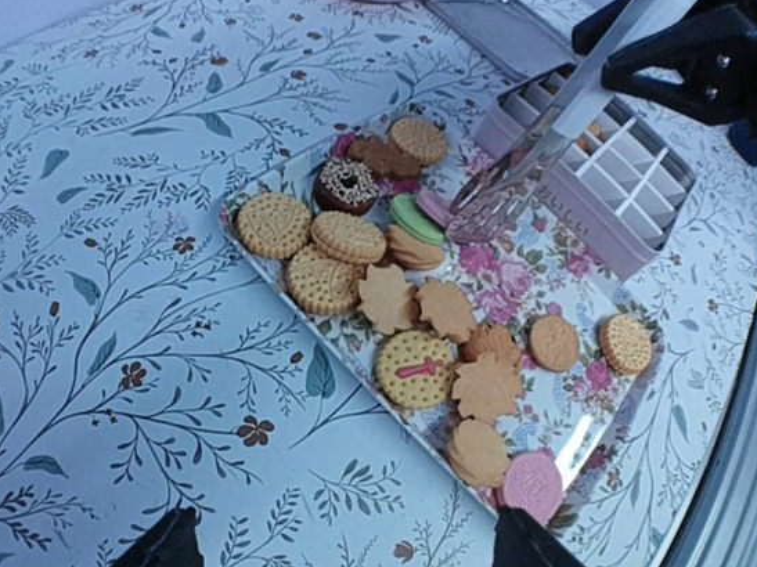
* **fingertip advance needed to reach the flowered tray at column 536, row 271:** 24.5 cm
* **end effector to the pink cookie at column 533, row 481 axial:** 11.7 cm
* **L/R offset from the fingertips to the flowered tray:** right: 14.0 cm
* **the pink cookie at column 533, row 481 left-right offset from the jaws:** right: 11.0 cm
